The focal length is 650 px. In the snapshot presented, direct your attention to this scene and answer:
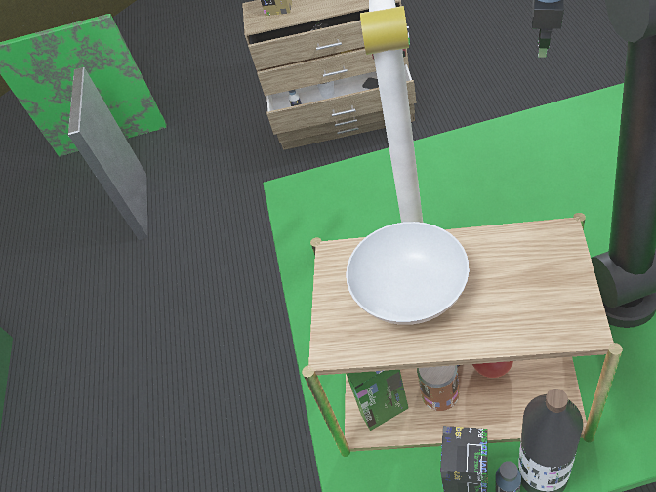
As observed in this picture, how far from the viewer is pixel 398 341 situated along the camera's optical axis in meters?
0.99

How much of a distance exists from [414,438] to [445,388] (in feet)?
0.42

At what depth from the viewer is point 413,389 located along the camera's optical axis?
1.28 m

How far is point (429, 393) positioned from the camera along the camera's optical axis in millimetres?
1191

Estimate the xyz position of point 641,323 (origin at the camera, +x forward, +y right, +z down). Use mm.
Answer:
(1272, 632, 156)

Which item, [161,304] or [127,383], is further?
[161,304]

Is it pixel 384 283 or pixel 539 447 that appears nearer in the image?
pixel 539 447

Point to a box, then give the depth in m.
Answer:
(464, 459), 0.988 m

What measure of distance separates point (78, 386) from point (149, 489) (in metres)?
0.55

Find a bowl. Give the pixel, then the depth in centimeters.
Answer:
(407, 272), 106.5 centimeters

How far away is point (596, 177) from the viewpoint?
1.54 meters

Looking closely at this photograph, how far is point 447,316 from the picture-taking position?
1003 millimetres

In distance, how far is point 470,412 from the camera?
4.025ft

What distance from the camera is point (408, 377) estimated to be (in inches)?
51.10

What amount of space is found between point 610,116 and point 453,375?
0.91 meters

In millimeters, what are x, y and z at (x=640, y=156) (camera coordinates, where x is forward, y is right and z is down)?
(1018, 504, -144)

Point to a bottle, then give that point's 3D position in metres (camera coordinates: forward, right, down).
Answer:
(508, 477), at (1.052, 0.296, 0.381)

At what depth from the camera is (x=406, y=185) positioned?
1119 mm

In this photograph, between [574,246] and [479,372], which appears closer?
[574,246]

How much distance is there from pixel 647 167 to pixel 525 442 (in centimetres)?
48.4
